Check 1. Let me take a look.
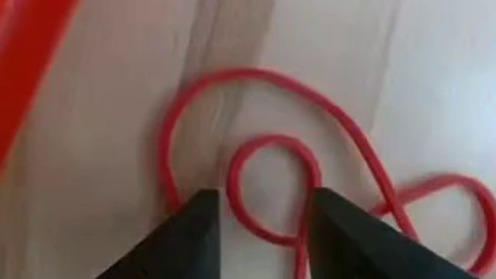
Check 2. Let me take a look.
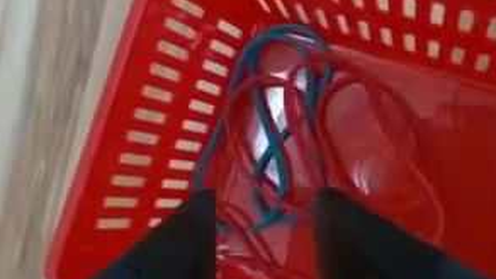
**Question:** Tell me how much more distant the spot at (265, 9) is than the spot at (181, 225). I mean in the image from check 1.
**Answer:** How much farther the spot at (265, 9) is than the spot at (181, 225) from the camera: 2.7 cm.

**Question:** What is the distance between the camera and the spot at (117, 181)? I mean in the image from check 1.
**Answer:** The spot at (117, 181) appears at a camera distance of 11.0 cm.

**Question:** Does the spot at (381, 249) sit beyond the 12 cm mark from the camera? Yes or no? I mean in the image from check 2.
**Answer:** no

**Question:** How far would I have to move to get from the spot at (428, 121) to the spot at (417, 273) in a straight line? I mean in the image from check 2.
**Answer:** The Euclidean distance from the spot at (428, 121) to the spot at (417, 273) measures 11.3 cm.

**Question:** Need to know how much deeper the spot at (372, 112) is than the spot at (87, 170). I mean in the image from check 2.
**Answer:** The difference in camera distance, the spot at (372, 112) minus the spot at (87, 170), is 3.1 cm.

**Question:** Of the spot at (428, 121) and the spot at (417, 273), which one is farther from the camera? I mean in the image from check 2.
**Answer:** Between the spot at (417, 273) and the spot at (428, 121), the object deeper in the scene is the spot at (428, 121).

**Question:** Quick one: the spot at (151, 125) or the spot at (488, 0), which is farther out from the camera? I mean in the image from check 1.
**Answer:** Of the spot at (488, 0) and the spot at (151, 125), the one sitting further away is the spot at (488, 0).

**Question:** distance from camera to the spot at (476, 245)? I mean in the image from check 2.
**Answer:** The depth of the spot at (476, 245) is 17.1 cm.

